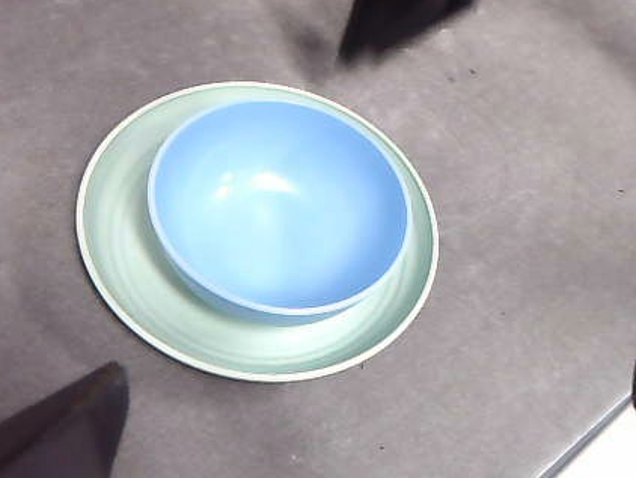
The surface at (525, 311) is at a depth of 422 millimeters.
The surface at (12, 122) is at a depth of 420 millimeters.
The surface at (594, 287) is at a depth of 444 millimeters.
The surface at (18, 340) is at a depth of 352 millimeters.
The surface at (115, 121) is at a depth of 437 millimeters.
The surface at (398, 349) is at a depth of 393 millimeters.
